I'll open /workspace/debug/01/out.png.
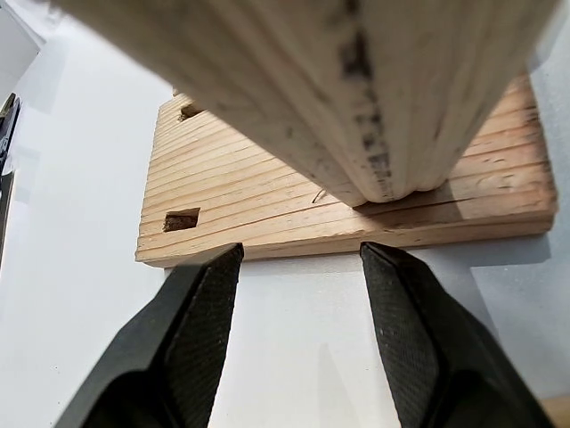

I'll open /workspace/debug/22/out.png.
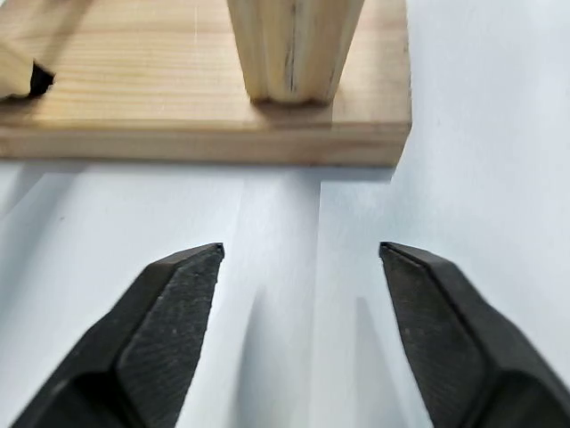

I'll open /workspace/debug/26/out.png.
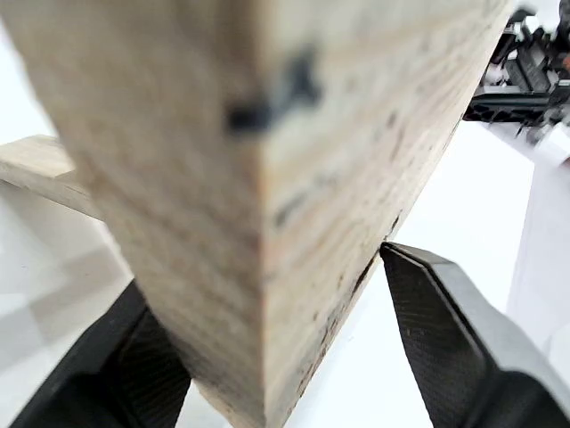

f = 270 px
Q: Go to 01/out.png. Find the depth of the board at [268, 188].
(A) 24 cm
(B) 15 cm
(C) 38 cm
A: (B)
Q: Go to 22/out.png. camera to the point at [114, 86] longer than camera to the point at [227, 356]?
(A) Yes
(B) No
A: (A)
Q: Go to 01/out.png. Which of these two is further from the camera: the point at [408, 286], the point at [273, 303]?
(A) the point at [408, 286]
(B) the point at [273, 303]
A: (B)
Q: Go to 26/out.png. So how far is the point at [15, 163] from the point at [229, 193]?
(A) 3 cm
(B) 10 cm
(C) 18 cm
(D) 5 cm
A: (C)
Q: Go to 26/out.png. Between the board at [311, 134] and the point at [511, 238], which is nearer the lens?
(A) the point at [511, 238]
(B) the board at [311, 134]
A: (B)
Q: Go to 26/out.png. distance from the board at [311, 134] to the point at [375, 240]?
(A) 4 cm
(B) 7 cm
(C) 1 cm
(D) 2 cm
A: (B)
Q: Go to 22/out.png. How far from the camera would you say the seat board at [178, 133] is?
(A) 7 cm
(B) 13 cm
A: (B)
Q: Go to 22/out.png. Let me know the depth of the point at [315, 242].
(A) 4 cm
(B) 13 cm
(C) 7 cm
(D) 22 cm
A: (B)
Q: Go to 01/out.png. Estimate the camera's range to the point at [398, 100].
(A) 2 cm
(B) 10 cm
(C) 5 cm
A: (C)
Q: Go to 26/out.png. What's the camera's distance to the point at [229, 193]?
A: 3 cm.
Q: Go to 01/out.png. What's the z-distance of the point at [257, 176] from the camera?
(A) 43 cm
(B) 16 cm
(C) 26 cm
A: (B)
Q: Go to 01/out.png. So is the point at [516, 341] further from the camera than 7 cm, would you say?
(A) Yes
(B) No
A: (A)
